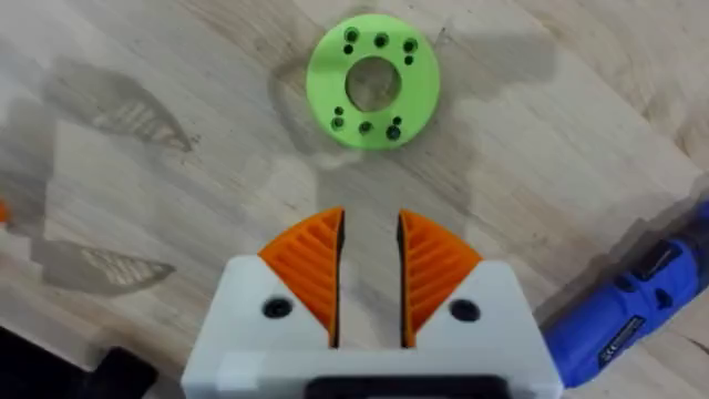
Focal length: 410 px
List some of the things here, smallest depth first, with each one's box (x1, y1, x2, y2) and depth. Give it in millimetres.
black plastic part: [450, 299, 481, 323], 108 mm
black plastic part: [263, 297, 292, 319], 109 mm
green ring: [307, 14, 440, 150], 263 mm
black plastic part: [633, 241, 681, 282], 302 mm
black plastic part: [655, 288, 674, 310], 302 mm
blue power tool: [545, 202, 709, 388], 303 mm
black plastic part: [614, 275, 637, 293], 313 mm

